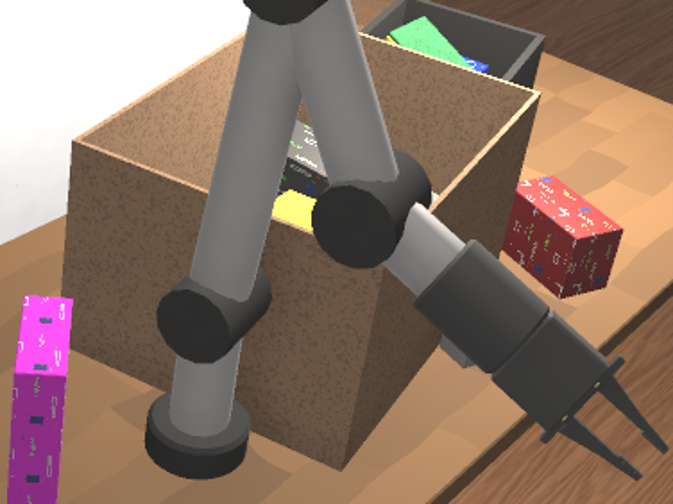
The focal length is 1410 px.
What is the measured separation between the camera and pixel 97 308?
128.6cm

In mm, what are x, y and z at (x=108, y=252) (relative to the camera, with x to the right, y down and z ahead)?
(-203, 1, 1251)

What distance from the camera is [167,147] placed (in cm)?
138.1

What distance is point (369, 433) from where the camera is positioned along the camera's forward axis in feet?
4.228

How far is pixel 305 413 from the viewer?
123.2cm

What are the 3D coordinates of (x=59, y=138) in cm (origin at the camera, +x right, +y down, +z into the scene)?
(-38.5, -15.8, 194.6)

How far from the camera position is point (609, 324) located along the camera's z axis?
4.947ft

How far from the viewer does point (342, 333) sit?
1.175 m

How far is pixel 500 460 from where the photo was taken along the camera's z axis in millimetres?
2378

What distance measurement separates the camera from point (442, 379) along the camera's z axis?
1379mm

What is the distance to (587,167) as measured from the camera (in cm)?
180.6

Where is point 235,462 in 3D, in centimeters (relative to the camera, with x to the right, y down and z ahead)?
(-8.6, 17.9, 121.1)

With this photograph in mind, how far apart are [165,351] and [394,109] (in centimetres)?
41.0
